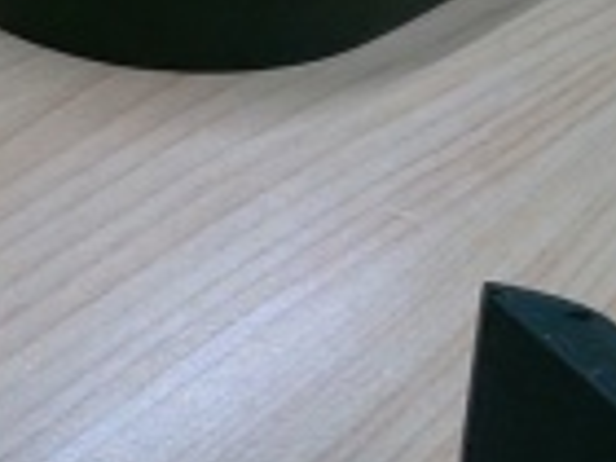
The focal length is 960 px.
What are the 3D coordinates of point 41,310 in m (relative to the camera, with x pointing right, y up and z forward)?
(-0.048, -0.014, 0.166)

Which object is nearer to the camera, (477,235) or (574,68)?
(477,235)

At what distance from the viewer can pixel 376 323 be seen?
0.588ft

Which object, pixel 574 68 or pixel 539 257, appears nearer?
pixel 539 257

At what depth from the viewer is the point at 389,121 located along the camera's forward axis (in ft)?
0.725

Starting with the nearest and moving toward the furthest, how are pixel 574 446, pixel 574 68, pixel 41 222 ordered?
pixel 574 446 → pixel 41 222 → pixel 574 68

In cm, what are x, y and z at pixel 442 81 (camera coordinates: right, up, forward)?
(3.0, 3.5, 23.5)

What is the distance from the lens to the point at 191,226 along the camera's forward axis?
18.7cm

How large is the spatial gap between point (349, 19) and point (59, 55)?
0.222 feet

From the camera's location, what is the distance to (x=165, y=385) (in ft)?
0.525

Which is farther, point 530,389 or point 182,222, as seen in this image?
point 182,222

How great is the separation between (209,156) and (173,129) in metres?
0.010

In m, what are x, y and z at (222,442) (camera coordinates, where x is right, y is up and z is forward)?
(-0.014, -0.035, 0.155)

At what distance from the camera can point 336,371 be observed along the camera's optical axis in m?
0.169

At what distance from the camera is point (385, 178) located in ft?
0.681

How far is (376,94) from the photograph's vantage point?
0.745 feet

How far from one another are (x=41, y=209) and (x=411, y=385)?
0.254 feet

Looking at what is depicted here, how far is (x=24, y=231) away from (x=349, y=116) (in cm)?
7.9

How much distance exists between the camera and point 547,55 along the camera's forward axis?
250mm

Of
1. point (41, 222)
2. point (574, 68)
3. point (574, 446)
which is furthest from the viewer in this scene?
point (574, 68)

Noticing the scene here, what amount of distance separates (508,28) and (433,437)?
128 mm

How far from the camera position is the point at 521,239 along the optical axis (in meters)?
0.202

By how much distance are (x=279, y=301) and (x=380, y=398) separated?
0.026 meters
